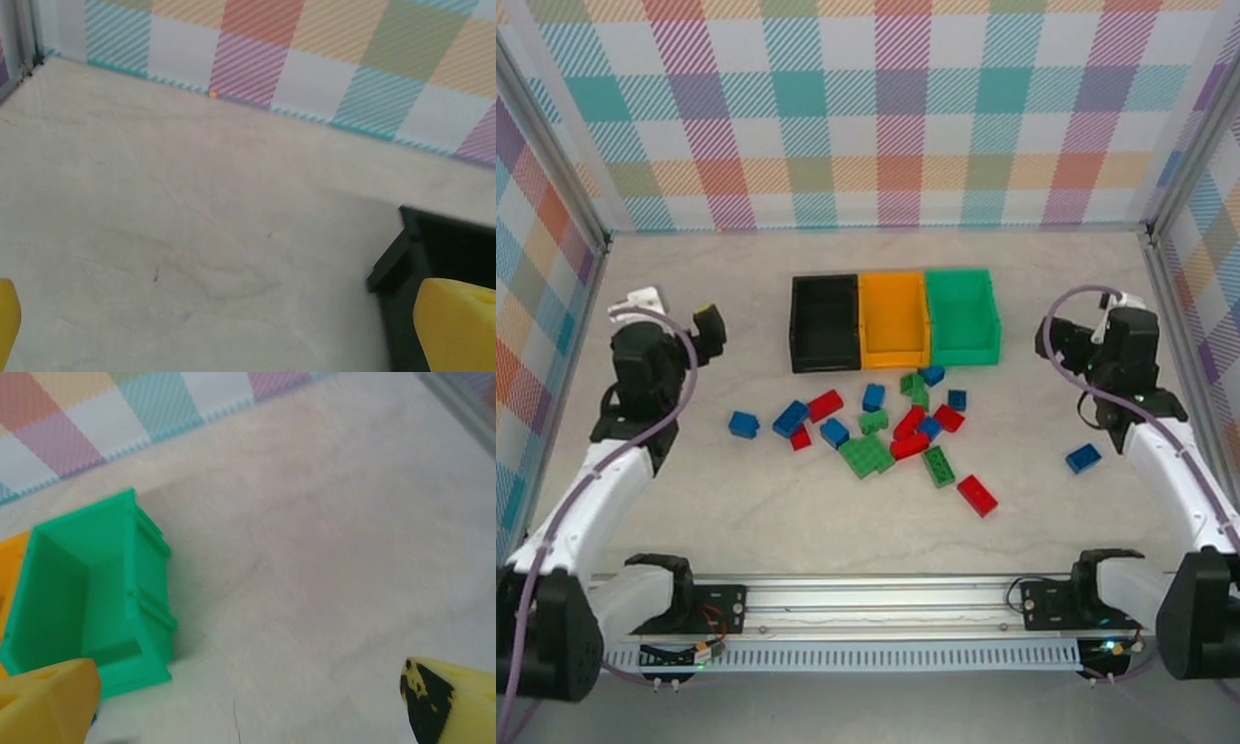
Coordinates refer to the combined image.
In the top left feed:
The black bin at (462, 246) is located 31.6 cm from the end effector's fingertips.
